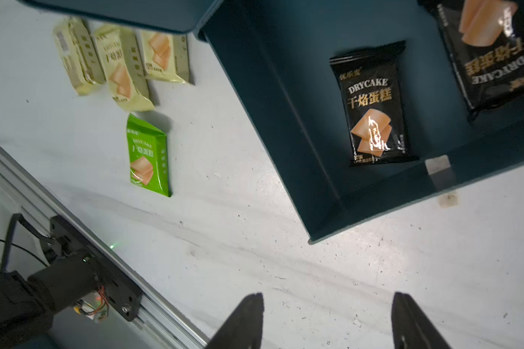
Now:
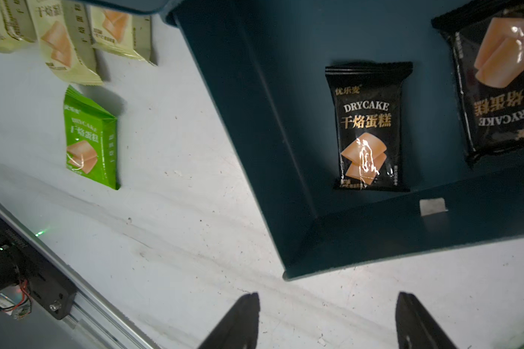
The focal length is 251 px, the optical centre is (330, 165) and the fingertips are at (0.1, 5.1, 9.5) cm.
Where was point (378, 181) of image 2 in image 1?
[388, 152]
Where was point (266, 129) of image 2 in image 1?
[285, 121]
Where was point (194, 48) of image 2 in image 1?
[219, 57]
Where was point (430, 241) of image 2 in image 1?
[434, 193]
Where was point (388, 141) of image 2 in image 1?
[391, 113]
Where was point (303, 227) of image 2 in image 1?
[326, 206]
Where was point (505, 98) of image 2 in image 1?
[493, 54]
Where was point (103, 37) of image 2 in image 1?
[152, 69]
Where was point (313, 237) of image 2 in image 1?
[334, 211]
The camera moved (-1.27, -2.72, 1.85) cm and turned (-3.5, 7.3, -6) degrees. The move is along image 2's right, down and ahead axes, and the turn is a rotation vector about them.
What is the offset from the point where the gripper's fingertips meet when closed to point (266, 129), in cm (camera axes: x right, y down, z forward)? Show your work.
Same point in image 1: (285, 121)
Lens distortion: small
With the camera's turn undone = (285, 121) rotated by (3.5, -7.3, 6) degrees = (256, 97)
Parallax in y = 97 - 129 = -32 px
Pixels from centre = 97 - 165 = -68 px
Depth = (focal length × move down - pixels from centre × move ahead) / parallax = (251 × (-2.72) - (-68) × 1.85) / (-32) = (-682.72 - (-125.8)) / (-32) = -556.92 / (-32) = 17.4 cm
Right of the camera ≈ -4.4 cm
Down from the camera ≈ -2.3 cm
From the fingertips = (right, down, depth) - fingertips = (-4.4, -2.3, 17.4) - (0.1, 5.1, 9.5) = (-4.5, -7.4, 7.9) cm
Between the fingers? no
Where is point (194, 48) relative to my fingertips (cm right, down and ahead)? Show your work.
Same point in image 1: (219, 57)
Lens distortion: small
With the camera's turn undone = (219, 57) rotated by (3.5, -7.3, 6) degrees = (188, 16)
Parallax in y = 16 - 48 = -32 px
Pixels from centre = 16 - 165 = -149 px
Depth = (focal length × move down - pixels from centre × move ahead) / parallax = (251 × (-2.72) - (-149) × 1.85) / (-32) = (-682.72 - (-275.65)) / (-32) = -407.07 / (-32) = 12.7 cm
Right of the camera ≈ -6.9 cm
Down from the camera ≈ -5.5 cm
From the fingertips = (right, down, depth) - fingertips = (-6.9, -5.5, 12.7) - (0.1, 5.1, 9.5) = (-7.0, -10.6, 3.2) cm
Between the fingers? no
